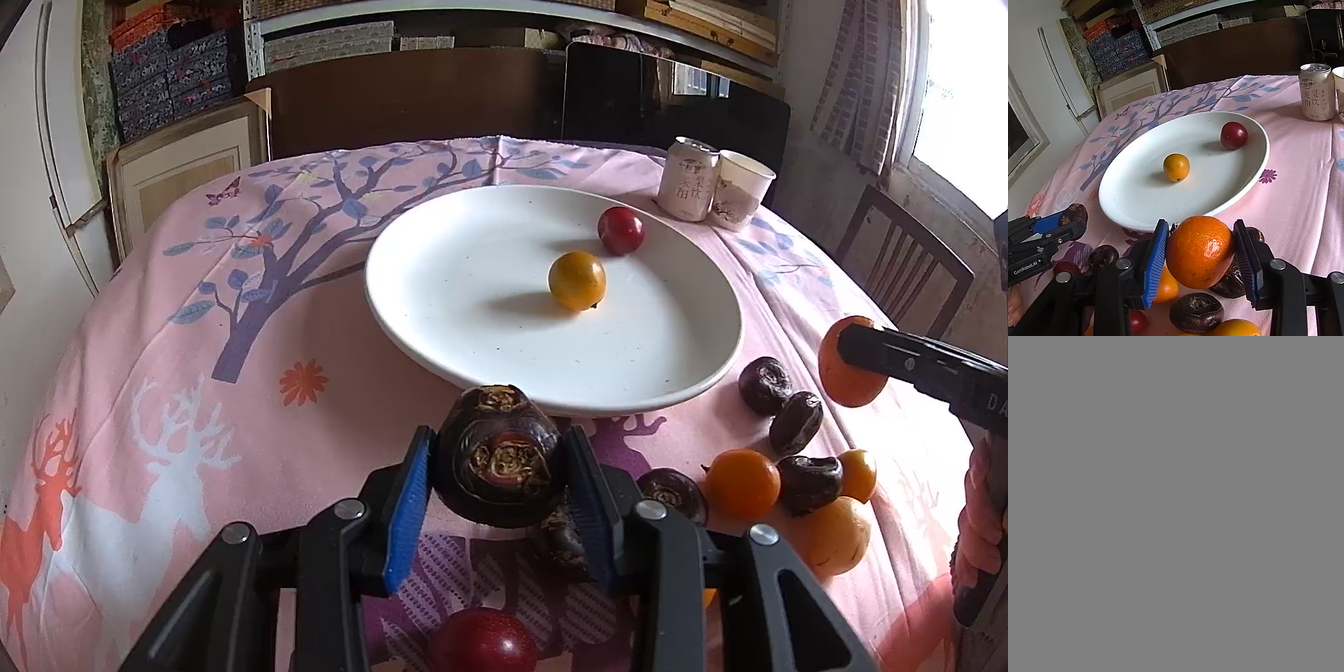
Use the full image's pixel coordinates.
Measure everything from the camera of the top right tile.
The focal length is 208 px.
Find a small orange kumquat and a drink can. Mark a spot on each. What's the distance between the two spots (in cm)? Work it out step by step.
Small orange kumquat: pixel (1176, 166), depth ~ 27.5 cm
Drink can: pixel (1316, 92), depth ~ 27.4 cm
Difference in the image plane ~ 24.7 cm
Depth difference = 27.5 - 27.4 = 0.1 cm
Straight-line distance = sqrt(difference in the image plane**2 + depth difference**2) = sqrt(24.7**2 + 0.1**2) = 24.7 cm
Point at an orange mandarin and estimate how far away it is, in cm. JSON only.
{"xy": [1200, 252], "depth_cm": 10.0}
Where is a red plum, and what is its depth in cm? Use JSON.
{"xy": [1234, 135], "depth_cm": 28.9}
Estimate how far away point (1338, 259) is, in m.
0.146
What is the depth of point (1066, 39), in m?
1.072
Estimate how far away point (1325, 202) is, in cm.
19.6
